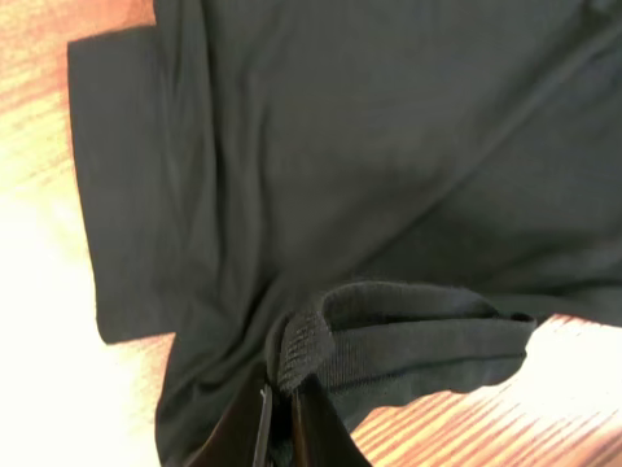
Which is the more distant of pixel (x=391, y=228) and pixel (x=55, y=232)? Pixel (x=391, y=228)
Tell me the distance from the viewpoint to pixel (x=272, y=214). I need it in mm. 274 millimeters
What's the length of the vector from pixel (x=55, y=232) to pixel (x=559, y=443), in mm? 361 millimeters
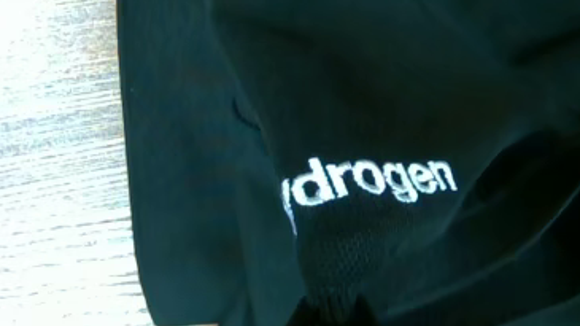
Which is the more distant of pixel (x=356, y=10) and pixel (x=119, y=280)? Pixel (x=119, y=280)
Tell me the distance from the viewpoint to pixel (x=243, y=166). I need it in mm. 229 millimeters
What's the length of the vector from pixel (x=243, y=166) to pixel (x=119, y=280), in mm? 83 millimeters
